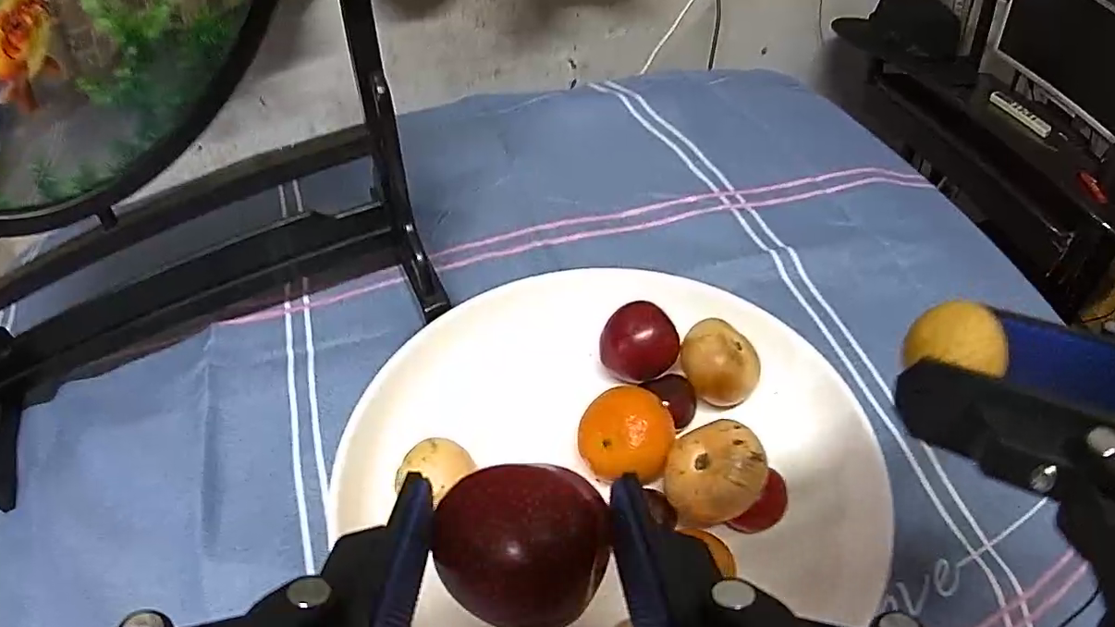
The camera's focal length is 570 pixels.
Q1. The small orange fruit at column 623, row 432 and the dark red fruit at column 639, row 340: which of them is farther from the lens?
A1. The dark red fruit.

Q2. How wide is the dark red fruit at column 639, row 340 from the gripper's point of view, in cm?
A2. 4.0 centimeters.

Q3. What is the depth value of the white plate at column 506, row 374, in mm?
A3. 300 millimeters.

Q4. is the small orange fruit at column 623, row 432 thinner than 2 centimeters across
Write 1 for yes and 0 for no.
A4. 0

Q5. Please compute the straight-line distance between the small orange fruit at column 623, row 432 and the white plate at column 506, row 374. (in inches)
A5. 3.2 inches.

